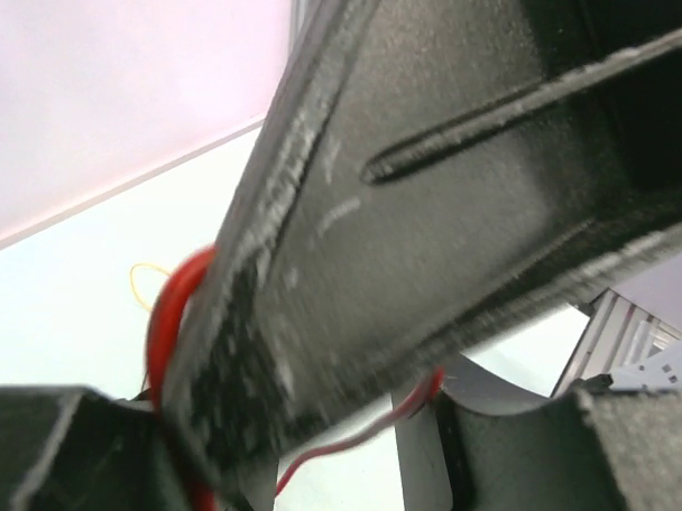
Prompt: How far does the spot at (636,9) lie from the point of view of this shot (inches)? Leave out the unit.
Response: 2.2

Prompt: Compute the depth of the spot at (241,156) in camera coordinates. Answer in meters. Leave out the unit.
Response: 0.837

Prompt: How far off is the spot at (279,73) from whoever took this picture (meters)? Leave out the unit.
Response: 0.902

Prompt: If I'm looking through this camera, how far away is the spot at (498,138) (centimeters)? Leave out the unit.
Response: 5.5

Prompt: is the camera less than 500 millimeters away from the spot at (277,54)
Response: no

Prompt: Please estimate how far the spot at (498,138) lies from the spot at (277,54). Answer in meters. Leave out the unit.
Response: 0.912

